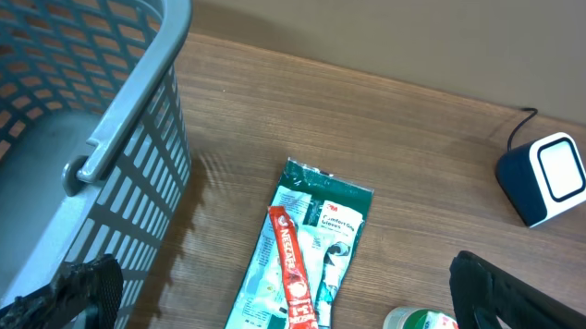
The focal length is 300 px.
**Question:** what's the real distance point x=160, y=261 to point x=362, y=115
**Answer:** 0.386 meters

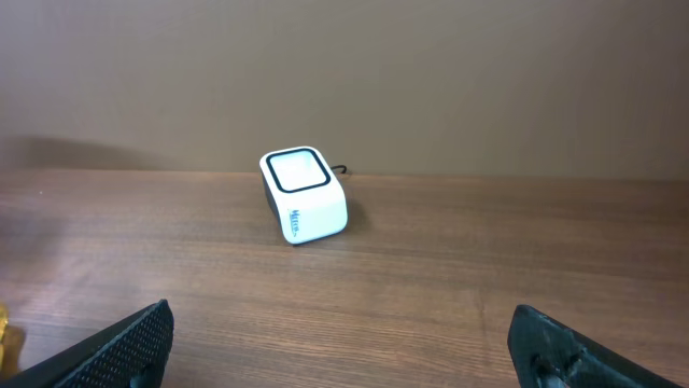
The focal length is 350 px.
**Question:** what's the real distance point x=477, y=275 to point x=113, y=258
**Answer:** 0.445 meters

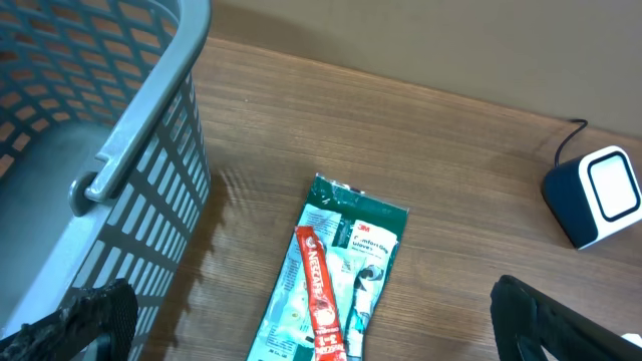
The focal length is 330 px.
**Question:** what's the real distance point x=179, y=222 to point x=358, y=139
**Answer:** 0.287 meters

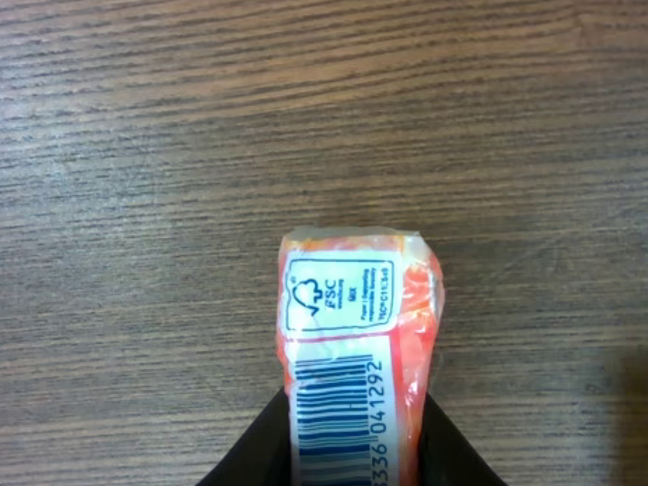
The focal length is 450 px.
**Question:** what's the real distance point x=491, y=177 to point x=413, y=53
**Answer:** 0.039 meters

